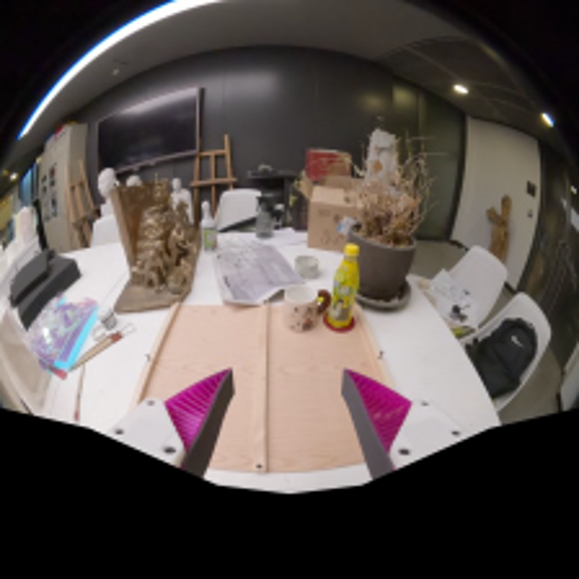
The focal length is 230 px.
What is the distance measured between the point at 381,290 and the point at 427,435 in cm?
63.5

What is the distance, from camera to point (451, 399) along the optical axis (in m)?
0.389

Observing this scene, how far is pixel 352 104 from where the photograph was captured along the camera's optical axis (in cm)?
191.3

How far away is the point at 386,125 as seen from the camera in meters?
2.221

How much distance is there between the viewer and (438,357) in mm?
502

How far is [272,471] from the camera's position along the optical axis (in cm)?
29.4

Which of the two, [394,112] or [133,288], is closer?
[133,288]

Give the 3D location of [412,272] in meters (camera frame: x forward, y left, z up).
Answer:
(2.426, -1.464, 0.193)

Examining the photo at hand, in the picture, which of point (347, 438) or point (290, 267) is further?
point (290, 267)

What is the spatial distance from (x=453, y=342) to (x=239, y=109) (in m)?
2.718

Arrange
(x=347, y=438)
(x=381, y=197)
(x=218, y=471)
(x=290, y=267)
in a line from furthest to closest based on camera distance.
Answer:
(x=290, y=267)
(x=381, y=197)
(x=347, y=438)
(x=218, y=471)

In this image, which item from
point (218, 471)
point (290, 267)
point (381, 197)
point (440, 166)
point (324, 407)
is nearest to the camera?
point (218, 471)

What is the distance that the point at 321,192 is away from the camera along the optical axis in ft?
3.010

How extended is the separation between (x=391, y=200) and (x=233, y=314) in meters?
0.583

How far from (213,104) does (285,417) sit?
110.21 inches

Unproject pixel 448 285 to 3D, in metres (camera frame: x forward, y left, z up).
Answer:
(1.255, -1.074, 0.022)

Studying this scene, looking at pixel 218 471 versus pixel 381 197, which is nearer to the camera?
pixel 218 471

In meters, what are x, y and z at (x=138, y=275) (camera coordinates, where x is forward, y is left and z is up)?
(0.660, 0.530, 0.047)

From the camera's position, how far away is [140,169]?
2009 millimetres

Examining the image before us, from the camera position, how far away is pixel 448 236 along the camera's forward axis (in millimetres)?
3365

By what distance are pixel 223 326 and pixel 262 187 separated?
222.4 cm

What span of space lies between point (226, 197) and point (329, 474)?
1.977 m

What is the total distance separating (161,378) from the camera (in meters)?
0.431
